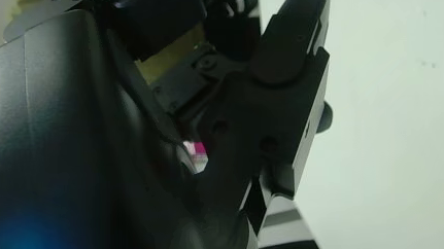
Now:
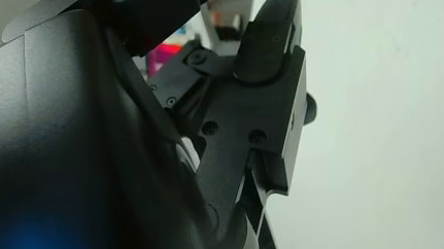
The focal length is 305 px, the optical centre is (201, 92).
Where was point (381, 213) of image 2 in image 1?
out of view
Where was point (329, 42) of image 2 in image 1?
[346, 72]
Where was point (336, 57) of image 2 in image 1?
[358, 86]
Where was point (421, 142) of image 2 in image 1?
out of view
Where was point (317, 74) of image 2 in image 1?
[344, 108]
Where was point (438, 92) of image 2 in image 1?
out of view
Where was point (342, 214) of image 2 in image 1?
out of view
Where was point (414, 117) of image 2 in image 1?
out of view
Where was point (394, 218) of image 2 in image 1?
out of view
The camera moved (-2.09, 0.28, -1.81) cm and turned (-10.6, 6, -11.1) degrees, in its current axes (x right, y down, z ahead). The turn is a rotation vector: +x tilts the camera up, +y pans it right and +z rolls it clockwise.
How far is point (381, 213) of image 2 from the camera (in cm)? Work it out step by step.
Match in image 1: out of view, so can't triangulate
Estimated depth ~ 31.4 cm
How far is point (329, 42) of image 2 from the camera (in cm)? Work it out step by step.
Match in image 1: (346, 72)
Lens distortion: small
With the camera's turn undone = (346, 72) rotated by (10.6, -6, 11.1) degrees = (318, 42)
Disparity in x = 318 - 329 = -11 px
Pixels from centre = 318 - 201 = 117 px
Depth = (focal length * move right - pixels from centre * move ahead) / disparity = (305 * (-2.09) - 117 * (-1.81)) / (-11) = (-637.45 - (-211.77)) / (-11) = -425.68 / (-11) = 38.7 cm
